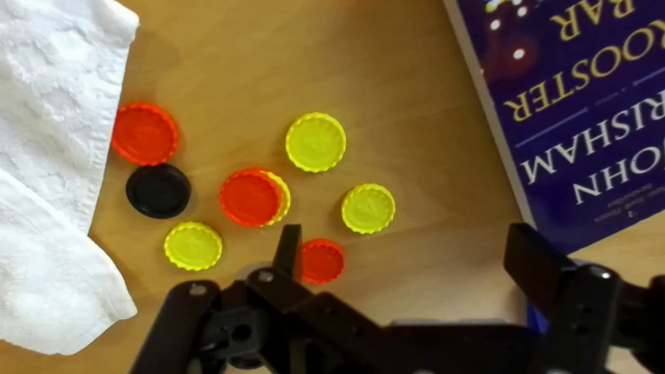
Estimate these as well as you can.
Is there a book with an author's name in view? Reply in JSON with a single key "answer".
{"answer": "yes"}

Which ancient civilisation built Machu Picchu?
The Inca

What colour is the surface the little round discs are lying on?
The surface is a light brown, wood-like colour.

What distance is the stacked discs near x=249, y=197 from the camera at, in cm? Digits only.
20.1

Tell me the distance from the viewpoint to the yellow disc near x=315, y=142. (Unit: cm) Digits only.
20.0

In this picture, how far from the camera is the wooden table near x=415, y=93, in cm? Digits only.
19.7

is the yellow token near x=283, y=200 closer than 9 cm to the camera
no

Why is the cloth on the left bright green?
The cloth on the left is actually white, not green.

